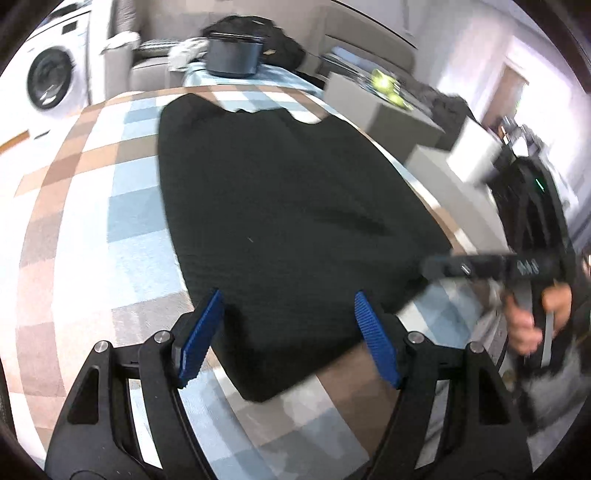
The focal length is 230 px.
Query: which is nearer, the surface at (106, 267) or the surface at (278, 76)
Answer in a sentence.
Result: Of the two, the surface at (106, 267) and the surface at (278, 76), the one nearest the camera is the surface at (106, 267).
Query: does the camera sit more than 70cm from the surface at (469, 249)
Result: No
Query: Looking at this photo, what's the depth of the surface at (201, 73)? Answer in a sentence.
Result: The z-distance from the camera to the surface at (201, 73) is 88.5cm.
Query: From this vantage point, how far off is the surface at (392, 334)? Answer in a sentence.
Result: The image puts the surface at (392, 334) at a depth of 7.2cm.
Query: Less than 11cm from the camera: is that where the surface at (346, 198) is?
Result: No
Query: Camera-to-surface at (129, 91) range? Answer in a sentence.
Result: The z-distance from the camera to the surface at (129, 91) is 104.9cm.
